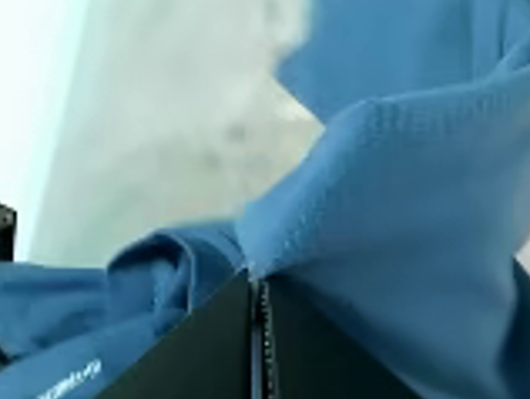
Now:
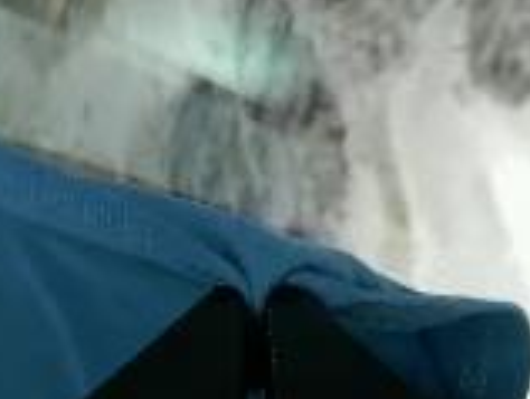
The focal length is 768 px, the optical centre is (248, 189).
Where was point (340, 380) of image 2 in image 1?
on the gripper
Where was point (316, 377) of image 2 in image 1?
on the gripper
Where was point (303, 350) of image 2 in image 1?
on the gripper
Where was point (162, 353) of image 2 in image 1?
on the gripper
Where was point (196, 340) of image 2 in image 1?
on the gripper
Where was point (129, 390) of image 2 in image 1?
on the gripper
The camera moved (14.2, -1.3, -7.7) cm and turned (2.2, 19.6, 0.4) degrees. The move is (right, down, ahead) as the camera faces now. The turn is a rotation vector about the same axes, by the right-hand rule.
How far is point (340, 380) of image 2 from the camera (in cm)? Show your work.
Same point in image 1: it moves with the camera, so can't triangulate
Depth: about 13.6 cm
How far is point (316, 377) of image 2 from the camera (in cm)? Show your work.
Same point in image 1: it moves with the camera, so can't triangulate
Depth: about 13.7 cm
